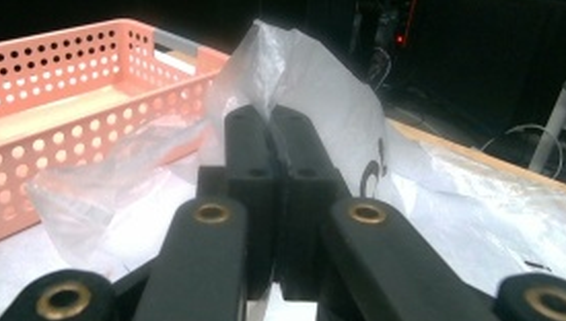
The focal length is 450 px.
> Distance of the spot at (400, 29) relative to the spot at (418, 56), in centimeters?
Roughly 14.5 cm in a straight line.
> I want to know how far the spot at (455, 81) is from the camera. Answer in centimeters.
Approximately 188.5 cm.
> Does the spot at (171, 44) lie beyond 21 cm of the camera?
yes
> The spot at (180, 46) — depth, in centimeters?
I'd say 47.1 cm.
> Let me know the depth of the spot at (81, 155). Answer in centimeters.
The depth is 32.7 cm.
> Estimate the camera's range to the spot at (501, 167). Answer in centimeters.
Its depth is about 49.0 cm.
